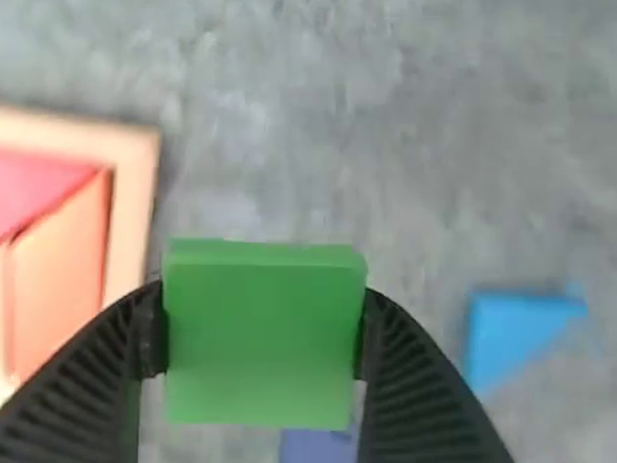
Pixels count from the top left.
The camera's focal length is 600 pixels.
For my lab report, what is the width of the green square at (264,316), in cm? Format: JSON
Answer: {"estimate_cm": 3.7}
